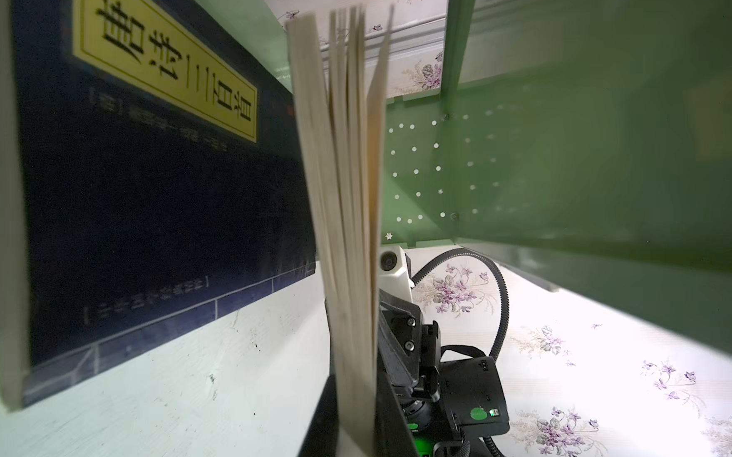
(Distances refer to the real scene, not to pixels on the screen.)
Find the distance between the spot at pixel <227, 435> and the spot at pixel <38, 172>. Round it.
about 34 centimeters
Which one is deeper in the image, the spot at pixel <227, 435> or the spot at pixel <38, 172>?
the spot at pixel <227, 435>
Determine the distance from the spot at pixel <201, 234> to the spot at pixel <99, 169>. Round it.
about 5 centimeters
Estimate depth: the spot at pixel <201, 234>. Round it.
about 12 centimeters
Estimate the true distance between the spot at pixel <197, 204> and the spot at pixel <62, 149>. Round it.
about 5 centimeters
